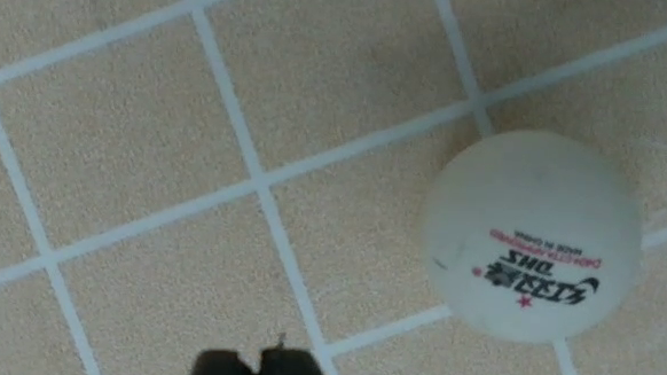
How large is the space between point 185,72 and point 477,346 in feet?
0.277

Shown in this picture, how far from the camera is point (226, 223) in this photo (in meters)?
0.214

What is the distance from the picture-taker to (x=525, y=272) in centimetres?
18.2

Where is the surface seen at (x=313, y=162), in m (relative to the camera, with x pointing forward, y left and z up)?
(0.215, 0.004, 0.005)

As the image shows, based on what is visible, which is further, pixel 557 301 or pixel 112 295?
pixel 112 295

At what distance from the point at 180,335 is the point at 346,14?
75 mm

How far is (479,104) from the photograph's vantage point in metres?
0.216

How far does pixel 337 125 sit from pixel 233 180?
0.024 meters

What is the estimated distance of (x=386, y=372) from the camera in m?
0.222

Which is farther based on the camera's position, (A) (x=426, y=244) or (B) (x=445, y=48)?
(B) (x=445, y=48)

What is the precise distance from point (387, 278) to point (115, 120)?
6.6 centimetres

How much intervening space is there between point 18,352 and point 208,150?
5.9 cm

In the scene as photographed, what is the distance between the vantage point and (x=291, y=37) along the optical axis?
21.1 cm

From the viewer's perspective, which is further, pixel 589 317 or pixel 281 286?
pixel 281 286

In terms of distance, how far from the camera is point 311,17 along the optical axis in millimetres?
210

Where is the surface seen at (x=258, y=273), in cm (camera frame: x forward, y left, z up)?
(21.7, 1.6, -1.8)

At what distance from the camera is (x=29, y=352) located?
21.4 cm

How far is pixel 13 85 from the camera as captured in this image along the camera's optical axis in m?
0.206

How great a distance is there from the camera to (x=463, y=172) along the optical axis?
19.3 centimetres

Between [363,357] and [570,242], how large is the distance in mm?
59

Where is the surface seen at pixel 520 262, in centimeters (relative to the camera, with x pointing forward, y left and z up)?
(18.1, -3.2, -1.3)
